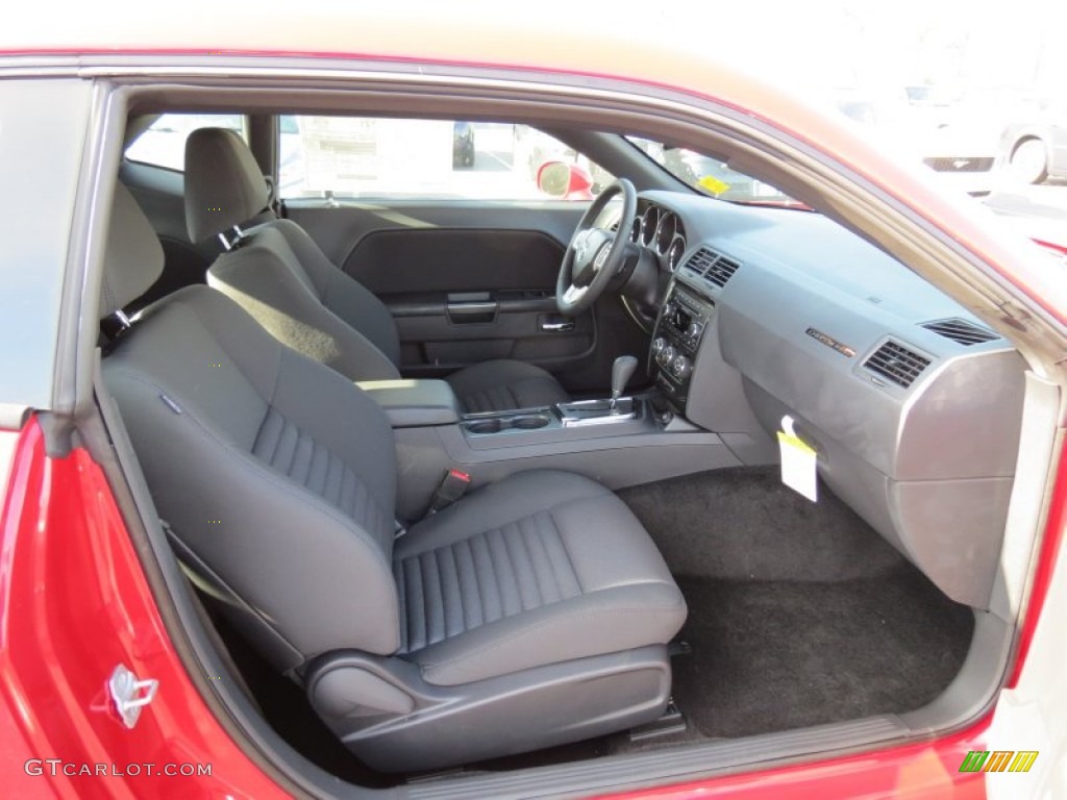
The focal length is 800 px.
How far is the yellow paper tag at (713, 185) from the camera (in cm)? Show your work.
Edge pixels: (698, 179), (726, 192)
Actual size ~ 11.4 cm
Apparent size = sqrt((726 - 698)**2 + (192 - 179)**2) = 31 px
Depth = focal length * actual size / apparent size = 800 * 11.4 / 31 = 294.2 cm
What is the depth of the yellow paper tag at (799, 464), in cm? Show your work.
Edge pixels: (792, 418), (800, 495)
Actual size ~ 16.0 cm
Apparent size = sqrt((800 - 792)**2 + (495 - 418)**2) = 77 px
Depth = focal length * actual size / apparent size = 800 * 16.0 / 77 = 166.2 cm
